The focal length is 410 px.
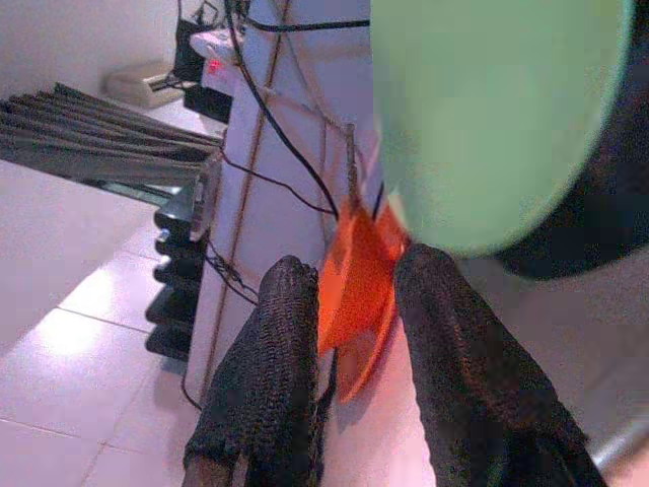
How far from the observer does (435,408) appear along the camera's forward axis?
2.72 inches

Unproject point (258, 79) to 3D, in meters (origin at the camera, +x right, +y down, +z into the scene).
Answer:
(-0.086, -0.206, 0.502)

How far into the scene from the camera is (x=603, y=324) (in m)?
0.141

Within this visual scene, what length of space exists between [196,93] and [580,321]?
1.914 ft

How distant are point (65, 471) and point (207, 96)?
669 mm

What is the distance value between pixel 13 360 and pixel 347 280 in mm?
829

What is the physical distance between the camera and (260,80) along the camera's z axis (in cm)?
50.3

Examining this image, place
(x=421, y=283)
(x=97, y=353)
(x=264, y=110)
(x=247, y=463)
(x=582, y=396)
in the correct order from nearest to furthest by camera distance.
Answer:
1. (x=247, y=463)
2. (x=421, y=283)
3. (x=582, y=396)
4. (x=264, y=110)
5. (x=97, y=353)

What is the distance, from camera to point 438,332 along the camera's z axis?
0.072 m

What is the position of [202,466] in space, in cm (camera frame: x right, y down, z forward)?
(-1.7, 2.9, 5.4)

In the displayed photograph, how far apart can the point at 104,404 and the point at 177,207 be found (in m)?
0.429

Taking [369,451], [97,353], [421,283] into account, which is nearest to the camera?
[421,283]

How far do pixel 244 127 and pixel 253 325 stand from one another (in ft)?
1.648

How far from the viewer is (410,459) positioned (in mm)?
259

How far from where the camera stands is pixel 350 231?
0.373 meters

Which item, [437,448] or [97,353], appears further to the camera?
[97,353]

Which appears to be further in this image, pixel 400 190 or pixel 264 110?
pixel 264 110

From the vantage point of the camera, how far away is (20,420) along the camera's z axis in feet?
2.427

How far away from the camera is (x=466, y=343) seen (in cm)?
6.6

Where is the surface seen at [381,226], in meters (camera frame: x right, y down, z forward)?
(0.059, -0.021, 0.446)

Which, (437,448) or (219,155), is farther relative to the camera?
(219,155)

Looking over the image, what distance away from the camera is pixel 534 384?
61 mm

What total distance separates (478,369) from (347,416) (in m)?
0.410
